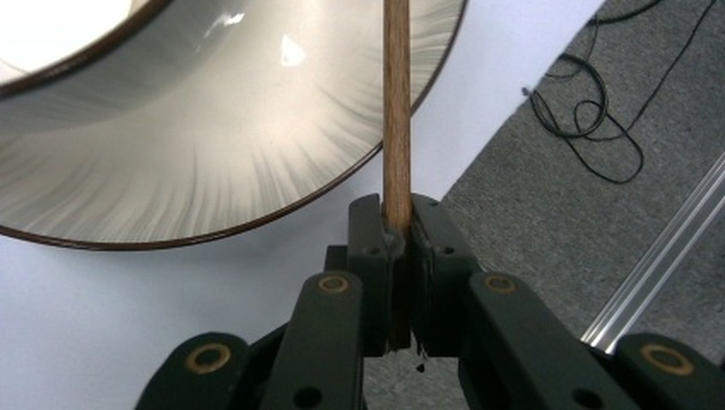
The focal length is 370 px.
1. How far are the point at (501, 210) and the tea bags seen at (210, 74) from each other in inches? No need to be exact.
No tea bags in view, so I can't say.
2. how far away is the point at (606, 163) from the camera in this shot
I need it in inches. No need to be exact.
About 35 in from the camera.
3. The wooden stick seen at (395, 110) is how far from the point at (563, 209) in inches? No need to be exact.
I get 36 in.
